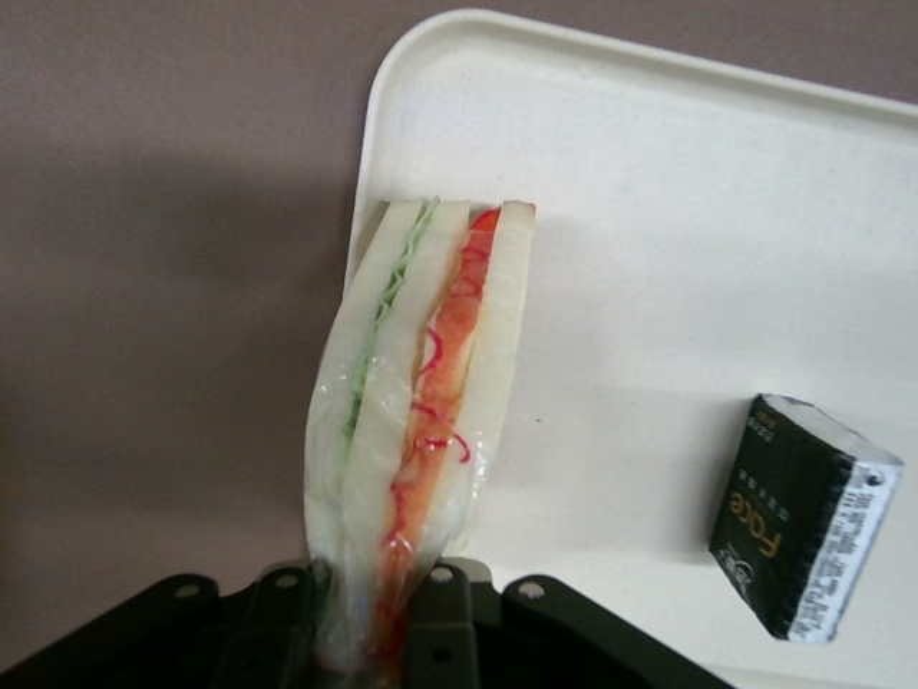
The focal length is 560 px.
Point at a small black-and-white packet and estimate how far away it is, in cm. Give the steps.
Location: (805, 517)
Endpoints: (754, 612), (834, 421)
Span in pixels = sqrt((834 - 754)^2 + (612 - 421)^2) = 207 px
Physical span: about 7.5 cm
Depth = focal length * physical span / span in pixels = 560 * 7.5 / 207 = 20.3 cm
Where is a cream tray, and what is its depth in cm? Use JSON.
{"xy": [690, 246], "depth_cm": 21.0}
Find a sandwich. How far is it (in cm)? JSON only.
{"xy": [431, 401], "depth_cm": 12.9}
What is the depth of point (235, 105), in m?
0.194
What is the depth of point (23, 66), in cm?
18.9
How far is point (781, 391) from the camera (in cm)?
22.8
